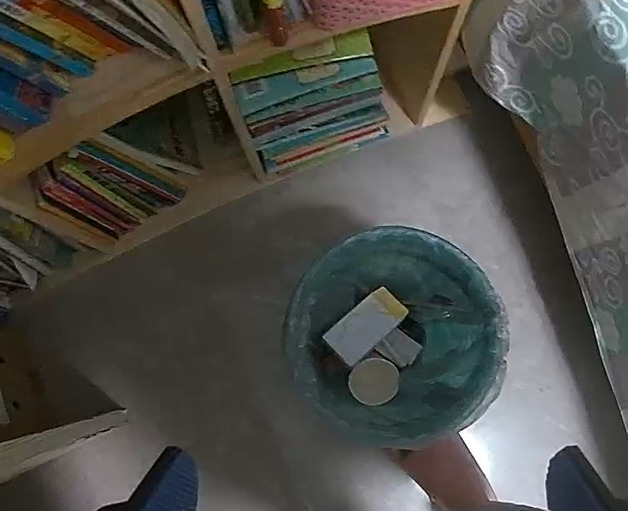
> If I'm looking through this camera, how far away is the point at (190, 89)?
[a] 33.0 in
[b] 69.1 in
a
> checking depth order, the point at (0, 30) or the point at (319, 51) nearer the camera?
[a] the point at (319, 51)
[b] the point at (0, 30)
b
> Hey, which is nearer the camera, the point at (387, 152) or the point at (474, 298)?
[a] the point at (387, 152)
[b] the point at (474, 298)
b
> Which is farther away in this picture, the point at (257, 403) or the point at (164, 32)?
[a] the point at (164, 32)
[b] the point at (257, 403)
b
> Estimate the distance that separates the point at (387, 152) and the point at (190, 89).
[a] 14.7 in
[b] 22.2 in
a
